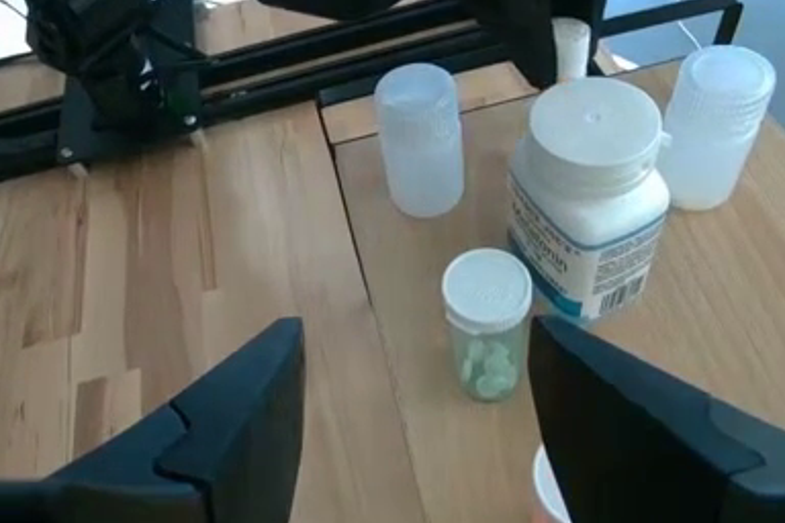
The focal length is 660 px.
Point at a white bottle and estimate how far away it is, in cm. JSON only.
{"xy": [589, 195], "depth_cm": 20.1}
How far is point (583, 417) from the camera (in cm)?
8.6
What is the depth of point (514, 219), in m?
0.246
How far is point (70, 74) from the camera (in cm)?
51.1
